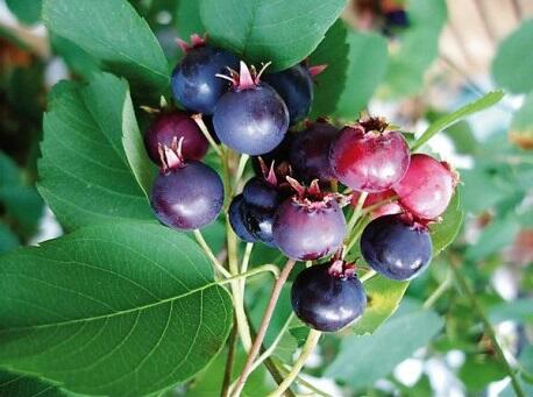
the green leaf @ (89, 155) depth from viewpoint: 16cm
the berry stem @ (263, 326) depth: 14cm
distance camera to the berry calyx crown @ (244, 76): 13cm
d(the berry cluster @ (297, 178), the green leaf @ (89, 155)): 4cm
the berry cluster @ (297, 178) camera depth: 14cm
